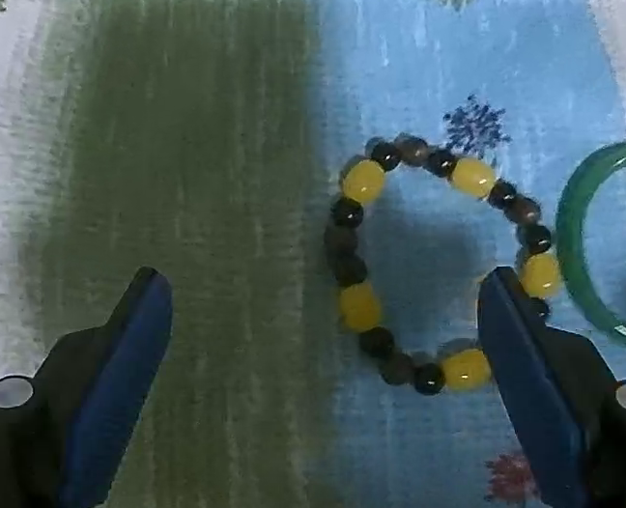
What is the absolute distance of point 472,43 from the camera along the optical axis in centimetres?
20.3

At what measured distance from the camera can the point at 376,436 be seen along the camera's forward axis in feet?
0.556

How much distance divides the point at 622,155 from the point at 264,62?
0.439ft

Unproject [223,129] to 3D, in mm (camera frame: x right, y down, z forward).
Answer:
(-30, -41, 193)

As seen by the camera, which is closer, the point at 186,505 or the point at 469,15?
the point at 186,505

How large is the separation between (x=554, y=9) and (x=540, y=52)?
0.023m

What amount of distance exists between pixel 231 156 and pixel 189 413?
0.083 m

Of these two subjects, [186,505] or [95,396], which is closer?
[95,396]

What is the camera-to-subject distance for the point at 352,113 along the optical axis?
196 mm

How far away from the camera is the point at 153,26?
20.2 centimetres

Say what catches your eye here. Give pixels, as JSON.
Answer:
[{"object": "yellow-and-dark beaded bracelet", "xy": [435, 258]}]

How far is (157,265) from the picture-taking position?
0.588ft

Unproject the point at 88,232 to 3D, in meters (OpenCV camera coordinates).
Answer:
(-0.071, -0.005, 0.181)

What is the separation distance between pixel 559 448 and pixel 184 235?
5.27 inches

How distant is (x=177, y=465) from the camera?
164mm

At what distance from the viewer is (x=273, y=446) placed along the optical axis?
0.167 metres

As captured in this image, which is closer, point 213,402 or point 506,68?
point 213,402

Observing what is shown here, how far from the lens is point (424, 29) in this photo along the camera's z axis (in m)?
0.204
